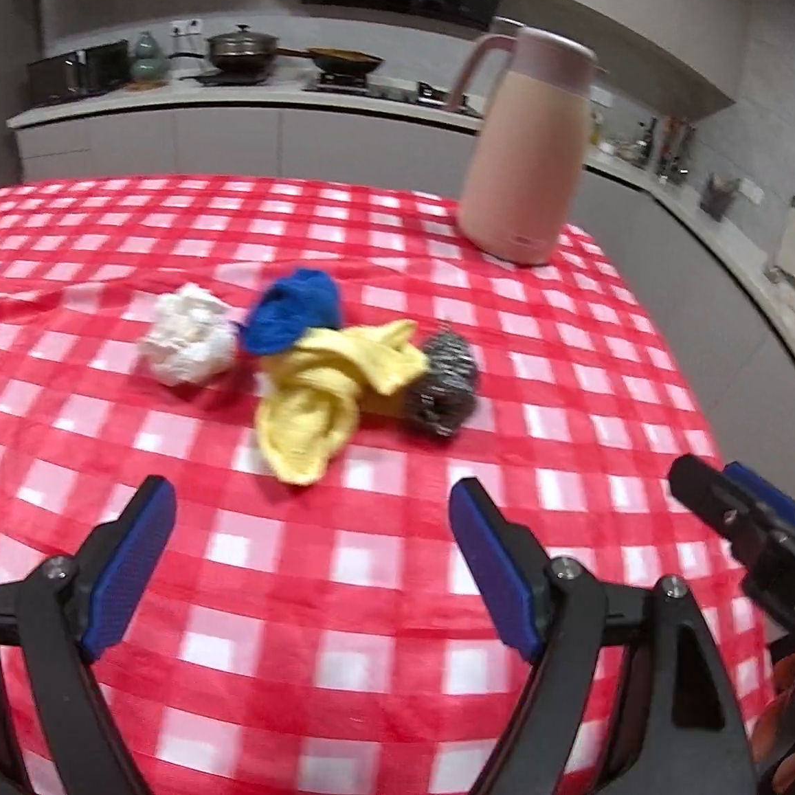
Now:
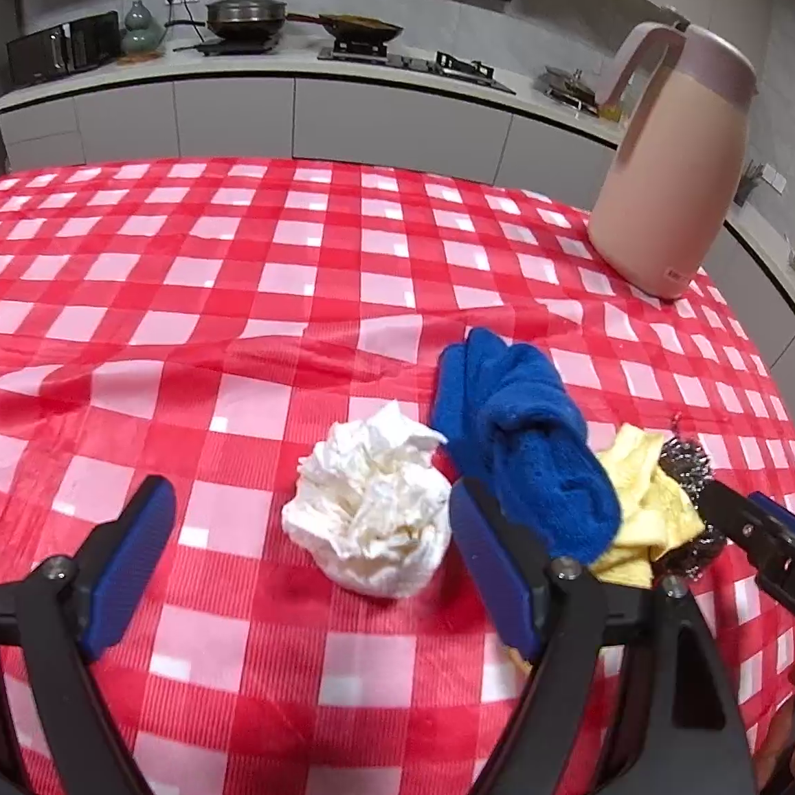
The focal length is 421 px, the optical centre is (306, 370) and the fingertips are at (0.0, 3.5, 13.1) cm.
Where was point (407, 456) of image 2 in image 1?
[194, 305]
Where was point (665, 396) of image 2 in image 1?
[480, 323]
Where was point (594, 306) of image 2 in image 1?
[424, 261]
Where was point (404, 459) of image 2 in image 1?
[192, 306]
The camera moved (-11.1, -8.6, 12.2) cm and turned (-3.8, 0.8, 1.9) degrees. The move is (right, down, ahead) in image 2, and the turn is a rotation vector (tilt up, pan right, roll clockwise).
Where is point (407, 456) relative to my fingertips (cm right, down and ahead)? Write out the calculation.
Same point in image 1: (194, 305)
Lens distortion: small
Corrected for the turn = (194, 305) rotated by (3.8, -0.8, -1.9) degrees = (184, 280)
Shift in x = 184 - 407 = -223 px
Pixels from centre = 184 - 306 = -122 px
Depth = (focal length * move right - pixels from centre * move ahead) / shift = (421 * (-11.1) - (-122) * 12.2) / (-223) = (-4673.1 - (-1488.4)) / (-223) = -3184.7 / (-223) = 14.3 cm
Right of the camera ≈ 3.6 cm
Down from the camera ≈ 3.0 cm
Offset = (right, down, depth) - fingertips = (3.6, 3.0, 14.3) - (0.0, 3.5, 13.1) = (3.6, -0.5, 1.2) cm
If I closed now, would that point be between the fingertips? maybe
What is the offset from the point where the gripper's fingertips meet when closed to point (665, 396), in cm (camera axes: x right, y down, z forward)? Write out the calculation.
Same point in image 1: (480, 323)
Lens distortion: too large to triangulate
Estimated depth ≈ 21.6 cm
Right of the camera ≈ 25.3 cm
Down from the camera ≈ 1.8 cm
Offset = (right, down, depth) - fingertips = (25.3, 1.8, 21.6) - (0.0, 3.5, 13.1) = (25.3, -1.7, 8.5) cm
If I closed now, would that point be between the fingertips? no
